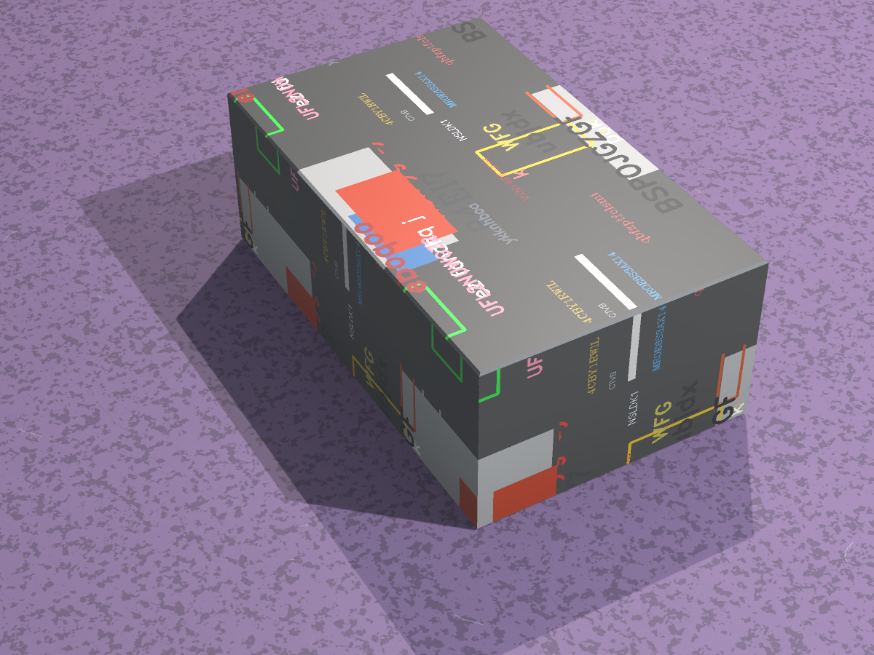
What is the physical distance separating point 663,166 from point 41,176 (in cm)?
23.8

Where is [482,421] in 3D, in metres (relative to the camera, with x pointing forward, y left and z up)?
(0.481, -0.013, -0.027)

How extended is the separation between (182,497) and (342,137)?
0.423 ft

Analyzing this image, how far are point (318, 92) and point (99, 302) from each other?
106mm

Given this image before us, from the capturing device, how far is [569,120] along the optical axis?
56.5 centimetres

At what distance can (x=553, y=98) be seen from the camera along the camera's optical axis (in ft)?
1.887

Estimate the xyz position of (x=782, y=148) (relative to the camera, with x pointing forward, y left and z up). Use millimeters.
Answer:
(662, -134, 70)

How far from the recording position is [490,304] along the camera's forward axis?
1.615 ft

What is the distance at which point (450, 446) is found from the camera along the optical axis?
19.92 inches

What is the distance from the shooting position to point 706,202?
2.085 feet

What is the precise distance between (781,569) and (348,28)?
33.9 centimetres

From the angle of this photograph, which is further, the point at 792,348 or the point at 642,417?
the point at 792,348

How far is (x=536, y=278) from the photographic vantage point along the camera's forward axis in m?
0.501

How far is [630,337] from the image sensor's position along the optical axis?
0.494 m

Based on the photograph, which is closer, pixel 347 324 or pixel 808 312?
pixel 347 324

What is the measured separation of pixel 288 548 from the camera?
50.5 centimetres
